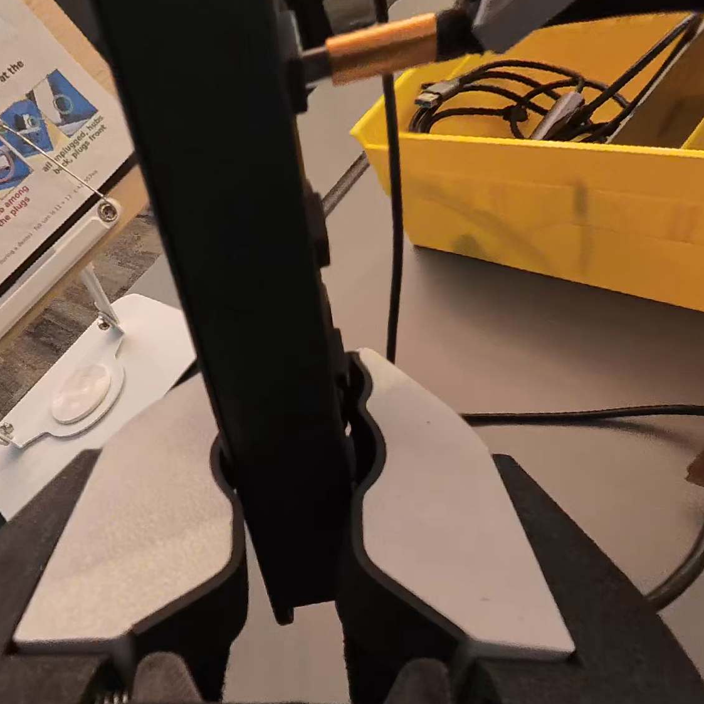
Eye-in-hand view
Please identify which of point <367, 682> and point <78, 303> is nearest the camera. point <367, 682>
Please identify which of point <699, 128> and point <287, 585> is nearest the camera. point <287, 585>
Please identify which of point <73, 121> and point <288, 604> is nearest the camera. point <288, 604>
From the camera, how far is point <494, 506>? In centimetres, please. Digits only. 8.4
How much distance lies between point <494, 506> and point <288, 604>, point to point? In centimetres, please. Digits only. 4.9
